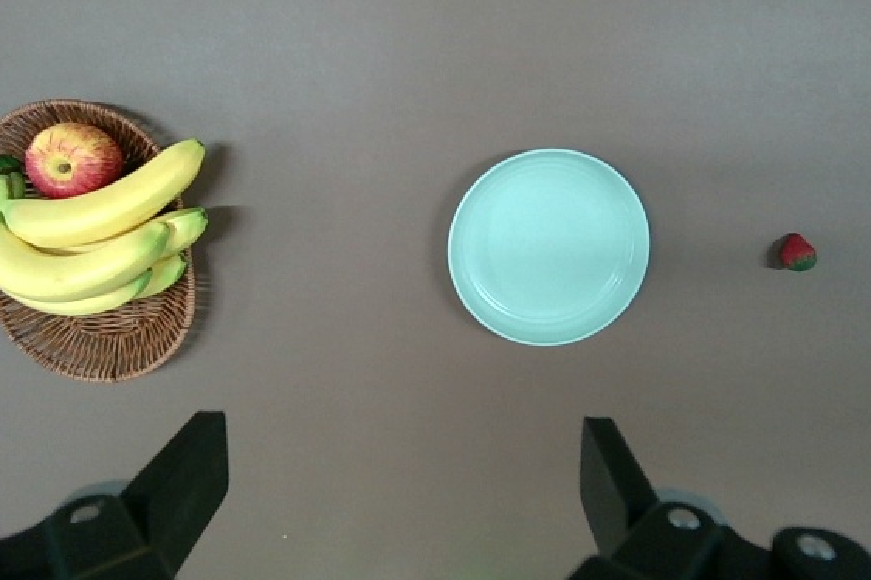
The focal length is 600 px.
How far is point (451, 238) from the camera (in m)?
0.584
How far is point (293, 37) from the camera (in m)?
0.568
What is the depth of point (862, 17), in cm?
57.2
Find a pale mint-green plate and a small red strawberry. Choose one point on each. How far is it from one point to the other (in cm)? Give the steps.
Pale mint-green plate: at (550, 228), depth ≈ 60.4 cm
Small red strawberry: at (798, 255), depth ≈ 59.2 cm
Gap in the image plane ≈ 24.6 cm
Depth gap = 60.4 − 59.2 = 1.2 cm
Total distance = √(gap in the image plane² + depth gap²) = √(24.6² + 1.2²) = 24.6 cm
